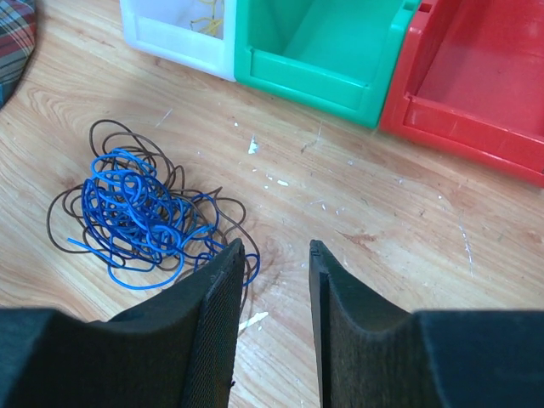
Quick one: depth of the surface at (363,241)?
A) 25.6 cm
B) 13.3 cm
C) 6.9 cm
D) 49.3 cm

A

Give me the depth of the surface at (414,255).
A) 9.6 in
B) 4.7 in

A

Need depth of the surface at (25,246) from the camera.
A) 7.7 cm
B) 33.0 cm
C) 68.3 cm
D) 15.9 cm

B

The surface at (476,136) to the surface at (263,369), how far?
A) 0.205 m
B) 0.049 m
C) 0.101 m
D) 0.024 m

A

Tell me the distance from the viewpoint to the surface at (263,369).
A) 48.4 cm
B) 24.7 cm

B

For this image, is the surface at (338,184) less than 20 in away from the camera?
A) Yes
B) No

A

